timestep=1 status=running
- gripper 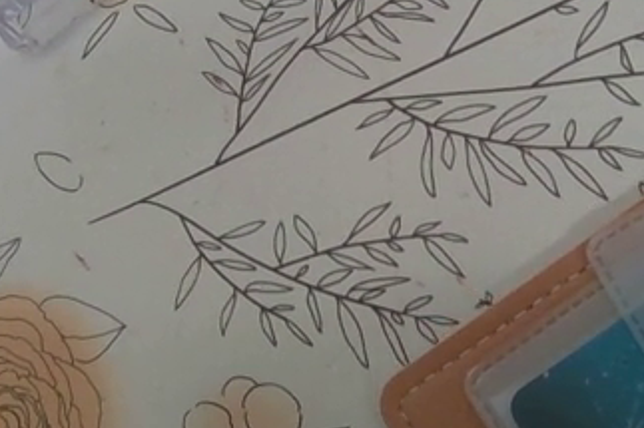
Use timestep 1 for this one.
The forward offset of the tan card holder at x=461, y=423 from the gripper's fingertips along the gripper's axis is 12 mm.
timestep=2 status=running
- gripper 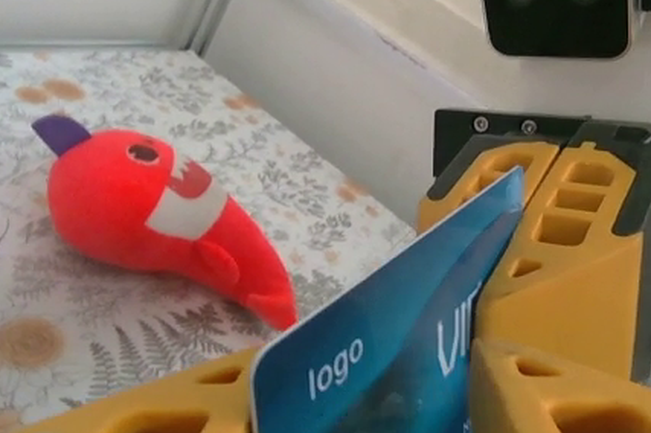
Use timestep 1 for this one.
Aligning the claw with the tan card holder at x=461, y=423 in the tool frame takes 14 mm right and 12 mm down.
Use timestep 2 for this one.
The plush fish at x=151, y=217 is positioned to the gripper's left.
